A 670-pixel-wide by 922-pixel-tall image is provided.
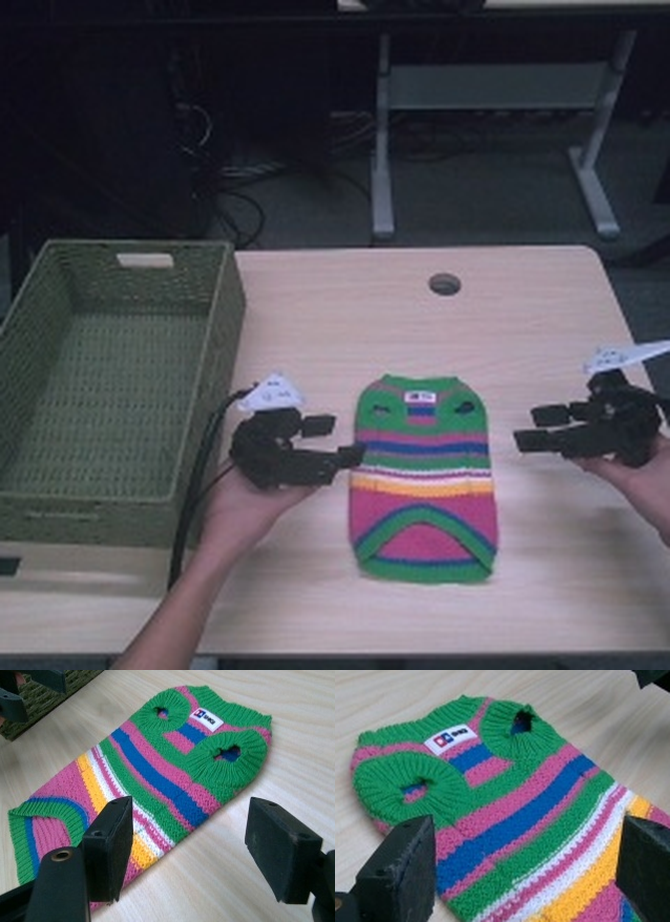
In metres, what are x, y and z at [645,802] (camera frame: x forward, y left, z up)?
(0.252, -0.104, -0.005)

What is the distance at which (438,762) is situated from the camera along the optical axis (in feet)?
0.72

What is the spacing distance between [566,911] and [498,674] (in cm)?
24.6

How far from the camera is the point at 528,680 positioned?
34.8 centimetres

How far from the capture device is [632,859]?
93 mm

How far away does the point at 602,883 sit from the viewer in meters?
0.19

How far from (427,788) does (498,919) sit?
90mm

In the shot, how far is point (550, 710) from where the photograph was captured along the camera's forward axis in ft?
1.05

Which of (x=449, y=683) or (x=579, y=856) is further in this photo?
(x=449, y=683)

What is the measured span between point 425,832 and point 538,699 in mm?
263

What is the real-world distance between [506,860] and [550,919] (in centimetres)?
3.8

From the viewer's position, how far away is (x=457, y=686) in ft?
1.00

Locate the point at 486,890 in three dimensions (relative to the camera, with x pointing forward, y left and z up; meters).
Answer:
(0.168, 0.008, -0.047)

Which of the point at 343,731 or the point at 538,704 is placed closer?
the point at 343,731

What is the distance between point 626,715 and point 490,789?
20.7 centimetres

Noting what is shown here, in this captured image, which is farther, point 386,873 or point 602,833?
point 602,833

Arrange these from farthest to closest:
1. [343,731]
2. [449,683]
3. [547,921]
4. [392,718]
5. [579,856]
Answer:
[449,683]
[392,718]
[343,731]
[579,856]
[547,921]

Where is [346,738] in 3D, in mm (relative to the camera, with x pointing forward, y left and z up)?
(225, 102, 37)

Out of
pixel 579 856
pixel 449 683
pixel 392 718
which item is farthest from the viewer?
pixel 449 683

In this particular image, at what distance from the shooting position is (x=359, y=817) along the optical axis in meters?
0.19

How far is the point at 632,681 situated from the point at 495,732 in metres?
0.24

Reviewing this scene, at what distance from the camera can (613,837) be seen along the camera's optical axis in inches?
8.58

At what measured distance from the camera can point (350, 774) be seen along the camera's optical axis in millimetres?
206
